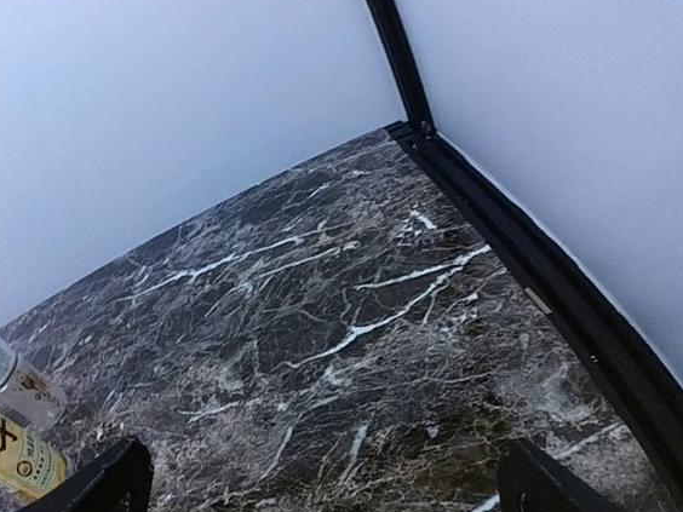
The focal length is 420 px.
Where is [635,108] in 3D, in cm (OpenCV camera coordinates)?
(17.0, -8.4, 18.8)

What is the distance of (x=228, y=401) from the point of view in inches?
12.02

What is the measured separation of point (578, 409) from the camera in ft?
0.675

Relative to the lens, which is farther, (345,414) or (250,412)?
(250,412)

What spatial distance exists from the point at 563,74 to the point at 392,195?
0.220 m

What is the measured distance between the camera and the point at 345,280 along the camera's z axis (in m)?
0.360

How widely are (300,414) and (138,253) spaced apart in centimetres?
40.4

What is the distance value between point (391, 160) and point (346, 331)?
241mm

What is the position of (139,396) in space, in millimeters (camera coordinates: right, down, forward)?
(-188, 132, 342)

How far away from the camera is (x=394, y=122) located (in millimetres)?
586

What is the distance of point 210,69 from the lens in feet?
1.610

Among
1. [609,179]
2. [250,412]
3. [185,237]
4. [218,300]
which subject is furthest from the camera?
[185,237]

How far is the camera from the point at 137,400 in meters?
0.339

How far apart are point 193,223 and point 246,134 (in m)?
0.145

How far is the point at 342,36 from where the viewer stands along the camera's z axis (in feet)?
1.657

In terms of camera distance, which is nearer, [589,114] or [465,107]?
[589,114]

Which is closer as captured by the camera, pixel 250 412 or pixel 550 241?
pixel 250 412

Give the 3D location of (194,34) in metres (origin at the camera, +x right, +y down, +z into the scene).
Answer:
(-0.187, -0.286, 0.459)

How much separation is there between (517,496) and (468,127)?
44.4 centimetres

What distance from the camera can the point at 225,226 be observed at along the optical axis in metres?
0.508

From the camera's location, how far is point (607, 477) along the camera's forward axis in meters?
0.171

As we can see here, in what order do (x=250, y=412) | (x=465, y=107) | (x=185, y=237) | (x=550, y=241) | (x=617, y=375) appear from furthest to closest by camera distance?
(x=185, y=237) > (x=465, y=107) > (x=550, y=241) > (x=250, y=412) > (x=617, y=375)

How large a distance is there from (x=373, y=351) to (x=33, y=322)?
0.586 metres
